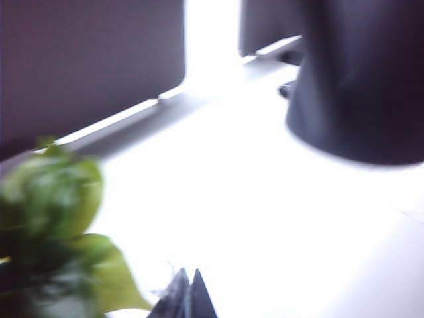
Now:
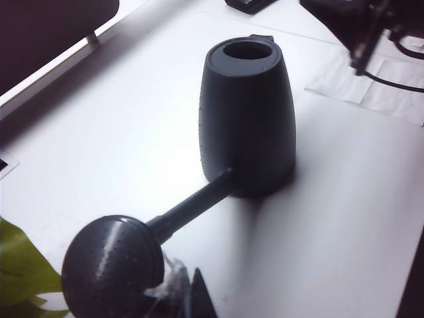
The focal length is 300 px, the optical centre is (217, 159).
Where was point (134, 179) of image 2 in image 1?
[174, 229]
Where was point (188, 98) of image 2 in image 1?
[231, 166]
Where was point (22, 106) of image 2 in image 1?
[87, 146]
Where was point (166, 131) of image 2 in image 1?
[208, 191]
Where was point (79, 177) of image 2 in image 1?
[126, 217]
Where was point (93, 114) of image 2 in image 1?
[146, 164]
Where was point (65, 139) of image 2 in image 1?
[119, 181]
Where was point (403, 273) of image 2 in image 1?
out of view
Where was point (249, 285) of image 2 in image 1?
out of view
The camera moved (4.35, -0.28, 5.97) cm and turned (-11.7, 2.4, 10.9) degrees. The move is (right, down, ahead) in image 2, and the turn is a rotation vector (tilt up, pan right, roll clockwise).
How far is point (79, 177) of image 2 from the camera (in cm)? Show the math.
Match in image 1: (126, 217)
Lens distortion: small
Corrected for the turn = (126, 217) rotated by (11.7, -2.4, -10.9) degrees = (121, 173)
Shift in x = 121 - 79 = 42 px
Pixels from centre = 121 - 217 = -96 px
Depth = (focal length * move right - pixels from centre * move ahead) / shift = (300 * 4.35 - (-96) * 5.97) / 42 = (1305 - (-573.12)) / 42 = 1878.12 / 42 = 44.7 cm
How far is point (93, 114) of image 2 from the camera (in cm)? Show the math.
Match in image 1: (146, 164)
Lens distortion: small
Corrected for the turn = (146, 164) rotated by (11.7, -2.4, -10.9) degrees = (128, 117)
Shift in x = 128 - 93 = 35 px
Pixels from centre = 128 - 217 = -89 px
Depth = (focal length * move right - pixels from centre * move ahead) / shift = (300 * 4.35 - (-89) * 5.97) / 35 = (1305 - (-531.33)) / 35 = 1836.33 / 35 = 52.5 cm
